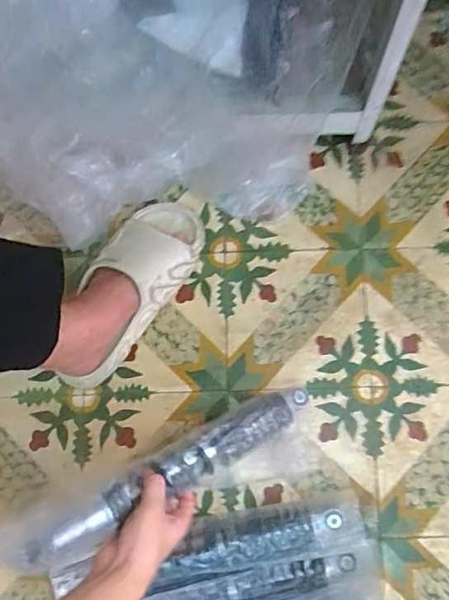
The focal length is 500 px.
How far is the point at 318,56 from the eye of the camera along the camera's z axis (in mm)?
543

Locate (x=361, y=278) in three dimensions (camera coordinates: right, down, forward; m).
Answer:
(0.200, -0.031, 0.706)

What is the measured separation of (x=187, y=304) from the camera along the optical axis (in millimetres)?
722

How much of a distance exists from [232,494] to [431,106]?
2.110 ft

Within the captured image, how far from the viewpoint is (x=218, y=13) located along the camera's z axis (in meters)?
0.561

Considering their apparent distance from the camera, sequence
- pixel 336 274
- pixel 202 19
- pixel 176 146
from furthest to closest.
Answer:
pixel 336 274, pixel 176 146, pixel 202 19

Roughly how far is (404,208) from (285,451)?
0.391m

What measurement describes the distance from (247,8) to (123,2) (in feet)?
0.503

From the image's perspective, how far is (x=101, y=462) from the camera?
2.254 ft

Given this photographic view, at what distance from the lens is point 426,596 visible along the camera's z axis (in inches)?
24.35

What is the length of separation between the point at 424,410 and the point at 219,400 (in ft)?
0.936

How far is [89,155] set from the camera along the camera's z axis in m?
0.639

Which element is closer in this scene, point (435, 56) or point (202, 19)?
point (202, 19)

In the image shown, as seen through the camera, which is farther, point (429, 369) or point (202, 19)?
point (429, 369)

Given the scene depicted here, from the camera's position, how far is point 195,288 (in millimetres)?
728

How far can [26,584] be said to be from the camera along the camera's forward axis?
676 millimetres

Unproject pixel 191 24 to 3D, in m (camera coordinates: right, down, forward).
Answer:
(-0.036, -0.315, 0.581)

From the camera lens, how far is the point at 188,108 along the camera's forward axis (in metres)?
0.611

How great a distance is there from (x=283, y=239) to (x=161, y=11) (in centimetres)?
32.5

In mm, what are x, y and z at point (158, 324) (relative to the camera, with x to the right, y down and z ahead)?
(-92, 36, 717)

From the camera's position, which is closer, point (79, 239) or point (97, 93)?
point (97, 93)

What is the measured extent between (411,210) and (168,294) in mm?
377

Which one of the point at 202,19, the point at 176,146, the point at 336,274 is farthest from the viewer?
the point at 336,274
